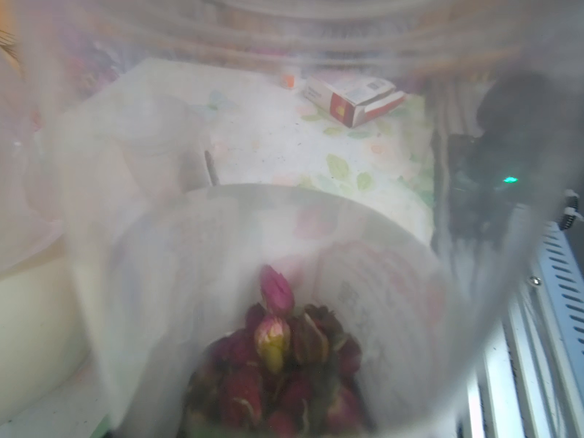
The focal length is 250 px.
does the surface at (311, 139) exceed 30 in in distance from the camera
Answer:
Nope
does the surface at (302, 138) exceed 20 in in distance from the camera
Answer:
Nope
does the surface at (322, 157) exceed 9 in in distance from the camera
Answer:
Yep
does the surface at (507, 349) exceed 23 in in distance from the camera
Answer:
Nope
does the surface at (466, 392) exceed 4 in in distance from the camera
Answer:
Yep
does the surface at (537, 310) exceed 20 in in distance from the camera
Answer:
Nope
